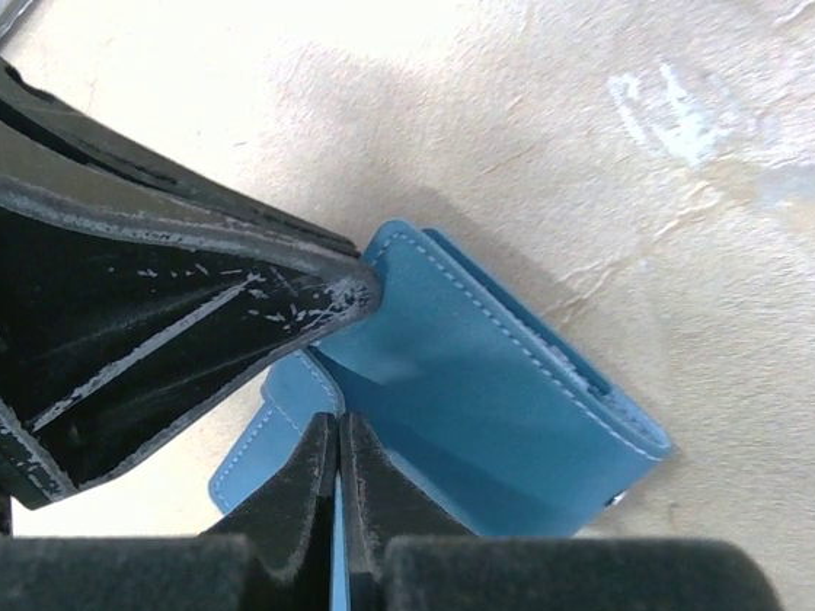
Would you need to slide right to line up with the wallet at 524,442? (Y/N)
Y
